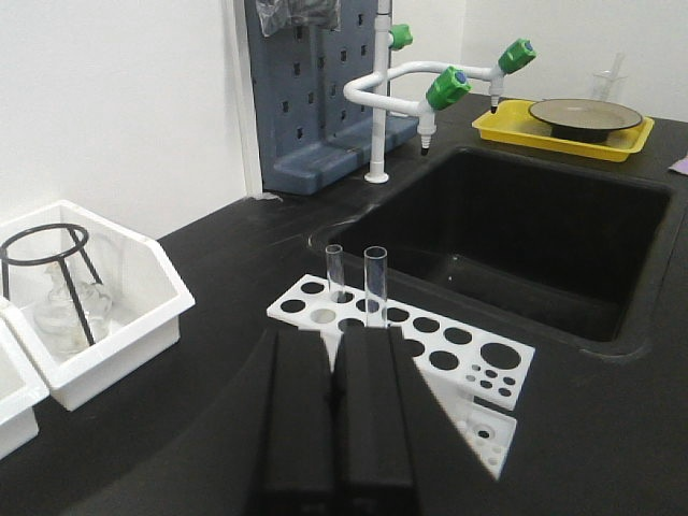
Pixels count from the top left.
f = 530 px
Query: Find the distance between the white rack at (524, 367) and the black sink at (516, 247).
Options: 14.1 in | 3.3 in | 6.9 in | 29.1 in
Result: 29.1 in
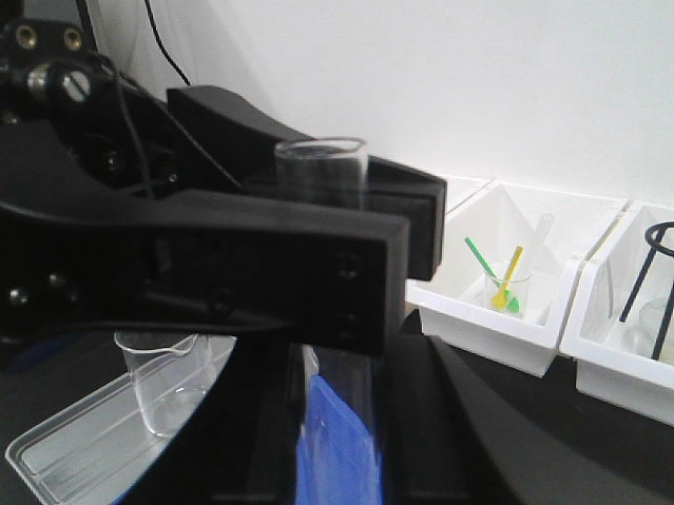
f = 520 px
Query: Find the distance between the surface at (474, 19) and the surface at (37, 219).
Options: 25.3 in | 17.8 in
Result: 25.3 in
